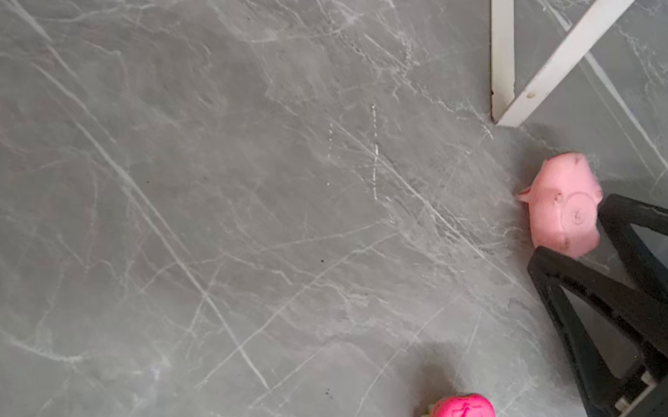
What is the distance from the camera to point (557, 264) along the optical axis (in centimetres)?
19.8

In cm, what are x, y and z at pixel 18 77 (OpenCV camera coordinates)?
(-11.2, -4.3, 23.2)

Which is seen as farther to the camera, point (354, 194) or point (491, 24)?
point (491, 24)

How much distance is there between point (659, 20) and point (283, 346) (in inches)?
10.14

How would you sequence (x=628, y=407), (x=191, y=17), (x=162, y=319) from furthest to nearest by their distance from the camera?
(x=191, y=17)
(x=162, y=319)
(x=628, y=407)

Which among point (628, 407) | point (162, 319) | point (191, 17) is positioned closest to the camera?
point (628, 407)

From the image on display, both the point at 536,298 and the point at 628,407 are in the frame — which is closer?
the point at 628,407

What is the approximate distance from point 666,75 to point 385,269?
189 mm

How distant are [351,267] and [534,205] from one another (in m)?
0.086

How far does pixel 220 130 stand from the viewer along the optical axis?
0.767 feet

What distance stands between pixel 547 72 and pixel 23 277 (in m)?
0.207

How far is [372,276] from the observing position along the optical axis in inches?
8.86

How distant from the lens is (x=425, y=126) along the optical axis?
0.792 feet

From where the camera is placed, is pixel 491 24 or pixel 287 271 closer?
pixel 287 271

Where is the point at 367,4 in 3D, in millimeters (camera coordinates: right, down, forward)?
(18, -87, 251)

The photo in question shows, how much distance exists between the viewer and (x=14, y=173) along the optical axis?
0.225m

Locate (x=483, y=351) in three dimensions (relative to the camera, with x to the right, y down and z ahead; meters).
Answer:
(0.068, 0.061, 0.221)

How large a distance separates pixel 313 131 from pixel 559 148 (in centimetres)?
12.0

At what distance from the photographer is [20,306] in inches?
8.46

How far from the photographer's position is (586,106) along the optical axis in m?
0.251

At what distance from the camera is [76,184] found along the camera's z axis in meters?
0.225

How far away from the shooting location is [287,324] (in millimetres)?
219

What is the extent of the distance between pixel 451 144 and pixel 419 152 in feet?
0.055
